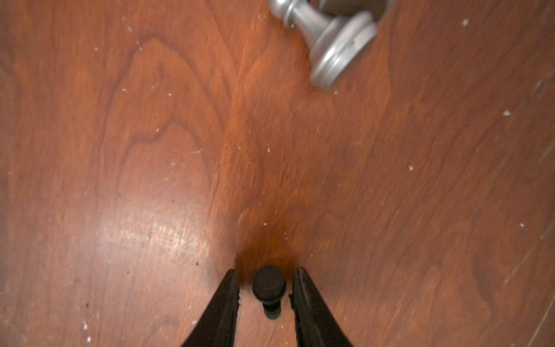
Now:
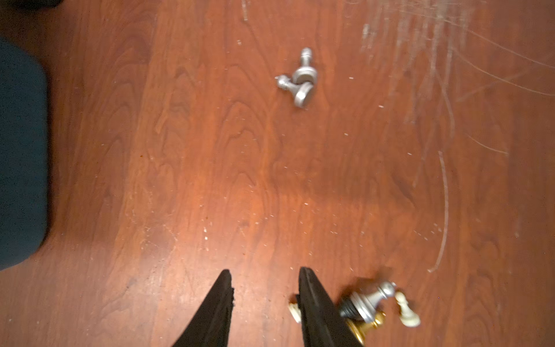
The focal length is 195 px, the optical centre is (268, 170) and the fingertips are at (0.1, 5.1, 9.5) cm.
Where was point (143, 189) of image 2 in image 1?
out of view
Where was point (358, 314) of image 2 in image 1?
out of view
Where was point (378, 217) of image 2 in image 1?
[426, 326]
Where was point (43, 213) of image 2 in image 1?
out of view
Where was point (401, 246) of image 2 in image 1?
out of view
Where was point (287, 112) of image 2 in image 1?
[286, 92]
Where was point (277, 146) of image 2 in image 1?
[250, 175]
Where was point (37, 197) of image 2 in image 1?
out of view
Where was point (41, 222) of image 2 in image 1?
out of view
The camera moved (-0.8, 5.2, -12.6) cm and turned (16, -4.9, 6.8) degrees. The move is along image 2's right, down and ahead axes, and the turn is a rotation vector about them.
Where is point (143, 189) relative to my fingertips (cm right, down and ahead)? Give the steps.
Same point in image 1: out of view, so can't triangulate
Depth: about 21.3 cm
Right of the camera: about -13.7 cm
Down from the camera: about 1.9 cm
Offset = (right, down, depth) - fingertips = (-13.7, 1.9, 21.3) - (0.1, 5.1, 9.5) = (-13.8, -3.2, 11.8) cm
Between the fingers? no
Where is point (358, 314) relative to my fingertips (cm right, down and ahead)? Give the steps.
Same point in image 1: out of view, so can't triangulate
Depth: about 18.0 cm
Right of the camera: about 8.4 cm
Down from the camera: about 12.4 cm
Offset = (right, down, depth) - fingertips = (8.4, 12.4, 18.0) - (0.1, 5.1, 9.5) = (8.3, 7.3, 8.5) cm
Between the fingers? no
